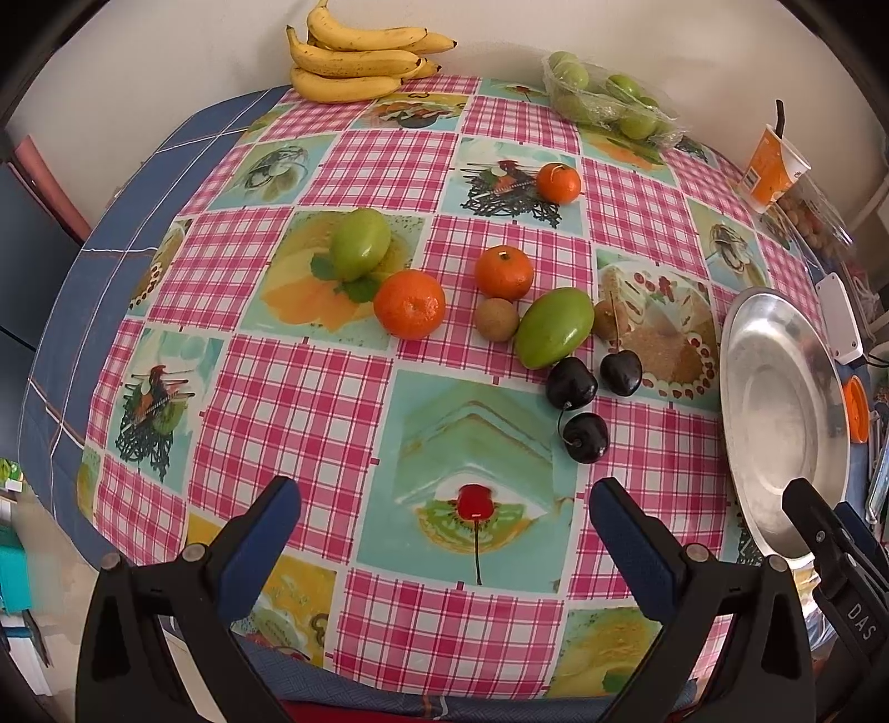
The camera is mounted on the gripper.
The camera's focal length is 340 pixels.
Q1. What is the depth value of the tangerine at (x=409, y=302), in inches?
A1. About 7 in.

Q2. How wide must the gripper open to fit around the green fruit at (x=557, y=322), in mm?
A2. About 34 mm.

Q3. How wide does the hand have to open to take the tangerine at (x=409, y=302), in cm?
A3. About 4 cm.

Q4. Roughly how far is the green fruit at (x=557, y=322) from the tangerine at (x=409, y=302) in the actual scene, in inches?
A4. About 3 in.

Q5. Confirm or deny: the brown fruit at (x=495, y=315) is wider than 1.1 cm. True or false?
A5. True.

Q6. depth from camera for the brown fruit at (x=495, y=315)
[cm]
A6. About 19 cm.

